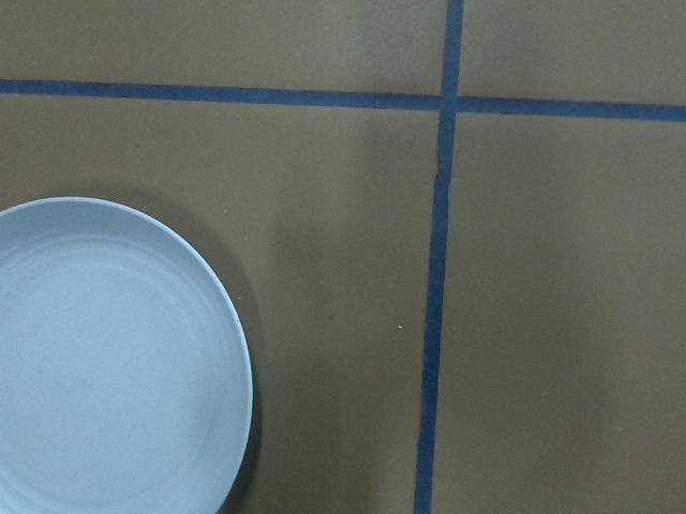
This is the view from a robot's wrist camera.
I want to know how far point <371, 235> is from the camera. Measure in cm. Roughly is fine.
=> around 31 centimeters
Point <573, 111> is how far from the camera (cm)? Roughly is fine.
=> around 30 centimeters
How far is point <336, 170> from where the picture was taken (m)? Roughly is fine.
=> around 0.31 meters
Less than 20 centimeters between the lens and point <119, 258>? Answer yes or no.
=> no
